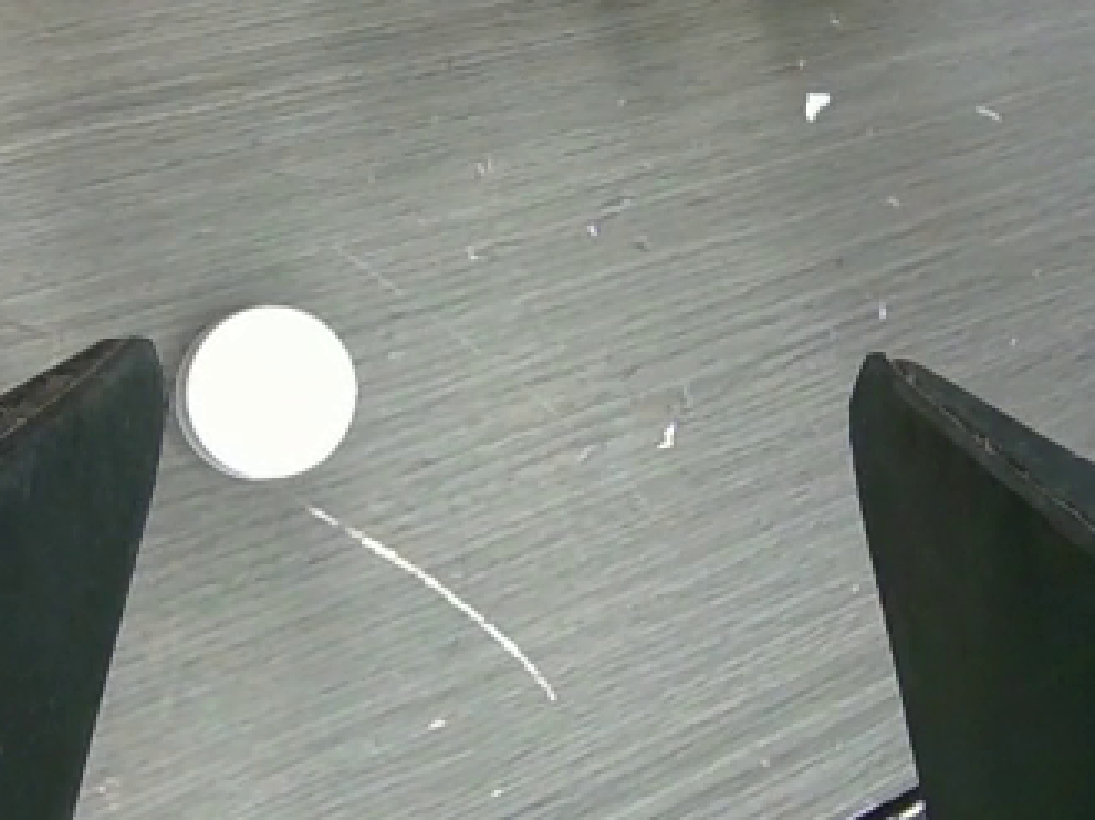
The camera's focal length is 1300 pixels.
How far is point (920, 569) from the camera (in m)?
0.125
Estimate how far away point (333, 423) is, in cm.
29.7
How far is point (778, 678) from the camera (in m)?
0.347
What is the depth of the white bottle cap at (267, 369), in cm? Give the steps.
Actual size ≈ 3.9 cm
Opposite edges: (267, 307), (267, 479)
Size in the image = 479 - 307 = 172 px
Distance from the camera = focal length · actual size / size in the image = 1300 · 3.9 / 172 = 29.5 cm
